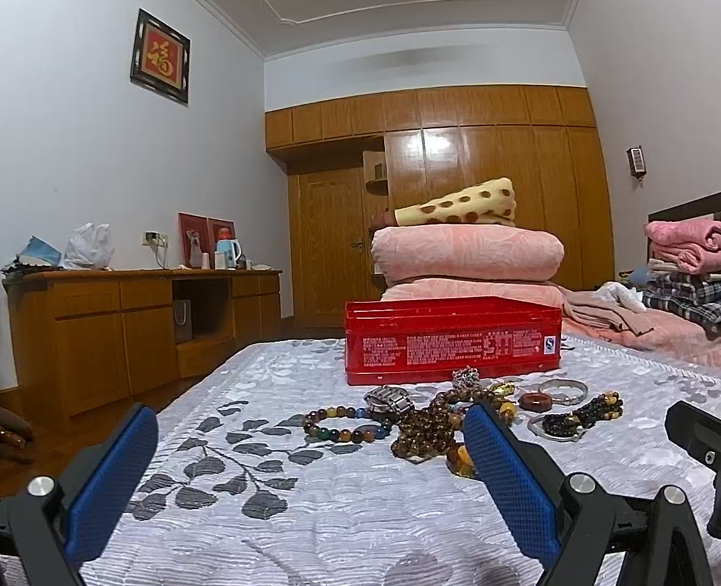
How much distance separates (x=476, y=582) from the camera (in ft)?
0.330

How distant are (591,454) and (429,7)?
4.254m

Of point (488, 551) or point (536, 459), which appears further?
point (488, 551)

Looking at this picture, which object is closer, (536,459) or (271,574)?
(536,459)

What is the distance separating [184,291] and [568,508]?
8.189 ft

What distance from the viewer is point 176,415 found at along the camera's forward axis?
26.7 cm

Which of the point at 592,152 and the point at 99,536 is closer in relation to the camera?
the point at 99,536

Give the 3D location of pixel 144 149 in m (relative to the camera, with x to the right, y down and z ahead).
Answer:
(-1.437, -0.992, 2.147)

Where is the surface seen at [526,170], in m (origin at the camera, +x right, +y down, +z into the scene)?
(1.644, -1.180, 3.344)

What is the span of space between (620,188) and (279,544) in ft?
12.738

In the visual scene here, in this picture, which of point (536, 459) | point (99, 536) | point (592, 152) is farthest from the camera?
point (592, 152)

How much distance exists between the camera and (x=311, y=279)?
14.297ft

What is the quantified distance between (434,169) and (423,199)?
1.079ft

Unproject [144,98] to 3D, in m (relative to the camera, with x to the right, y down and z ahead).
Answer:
(-1.460, -1.379, 2.086)

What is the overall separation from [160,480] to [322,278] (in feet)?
13.693

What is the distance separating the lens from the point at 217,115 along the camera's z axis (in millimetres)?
2983

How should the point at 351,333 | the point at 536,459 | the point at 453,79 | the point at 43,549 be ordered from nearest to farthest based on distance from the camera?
the point at 43,549 < the point at 536,459 < the point at 351,333 < the point at 453,79

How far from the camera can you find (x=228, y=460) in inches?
7.91

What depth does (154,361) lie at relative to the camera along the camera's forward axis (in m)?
1.694

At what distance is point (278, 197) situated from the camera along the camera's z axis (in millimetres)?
4188

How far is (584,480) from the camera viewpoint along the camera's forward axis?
2.62 inches

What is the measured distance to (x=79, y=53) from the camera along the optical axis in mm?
1457

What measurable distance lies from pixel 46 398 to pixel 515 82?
14.927 feet
